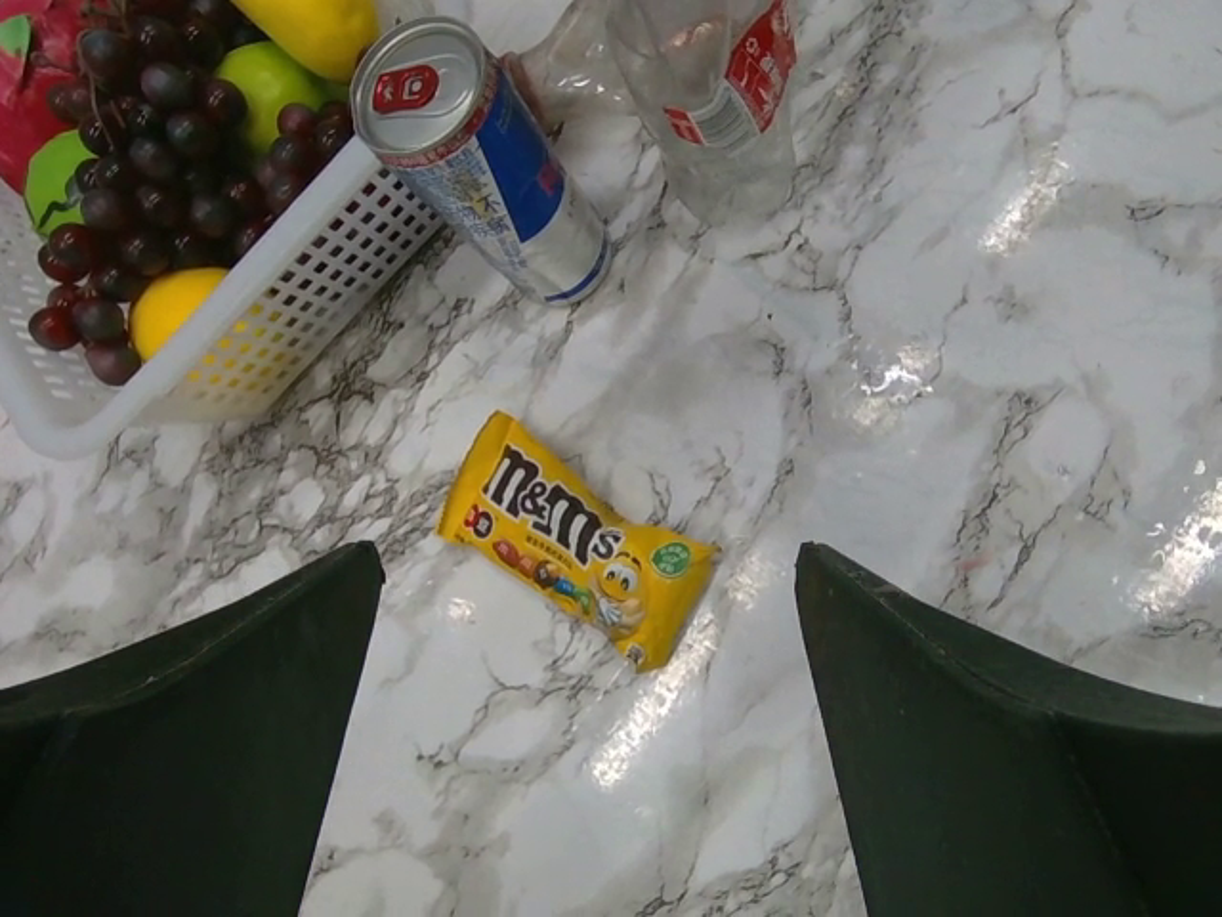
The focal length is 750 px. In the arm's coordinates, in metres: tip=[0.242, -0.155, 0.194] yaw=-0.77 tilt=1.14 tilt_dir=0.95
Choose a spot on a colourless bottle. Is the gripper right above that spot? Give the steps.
Colourless bottle: pixel (575, 58)
Going straight down, the gripper lands at: (736, 608)
Gap right in the image ≈ -0.071 m
Gap up in the image ≈ 0.285 m
Image right, in the arm's axes = (cos(yaw), sin(yaw)) = (cos(-0.77), sin(-0.77)) = (0.718, -0.696)
Image up, in the arm's axes = (-sin(yaw), cos(yaw)) = (0.696, 0.718)
Move = gap right × image right + gap up × image up = -0.071 × (0.718, -0.696) + 0.285 × (0.696, 0.718) = (0.147, 0.254) m
Target = tip + move = (0.242, -0.155) + (0.147, 0.254) = (0.389, 0.099) m
Distance to move = √(0.147² + 0.254²) = 0.293 m
Lined up (within 0.02 m)? 0.293 ≥ 0.02, so no
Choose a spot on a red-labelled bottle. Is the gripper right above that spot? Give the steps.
Red-labelled bottle: pixel (720, 86)
Going straight down, the gripper lands at: (736, 608)
Gap right in the image ≈ 0.018 m, ignoring height (the point only appears left of the landing spot because of the viewpoint)
Gap up in the image ≈ 0.172 m
Image right, in the arm's axes = (cos(yaw), sin(yaw)) = (cos(-0.77), sin(-0.77)) = (0.718, -0.696)
Image up, in the arm's axes = (-sin(yaw), cos(yaw)) = (0.696, 0.718)
Move = gap right × image right + gap up × image up = 0.018 × (0.718, -0.696) + 0.172 × (0.696, 0.718) = (0.133, 0.111) m
Target = tip + move = (0.242, -0.155) + (0.133, 0.111) = (0.375, -0.044) m
Distance to move = √(0.133² + 0.111²) = 0.173 m
Lined up (within 0.02 m)? 0.173 ≥ 0.02, so no
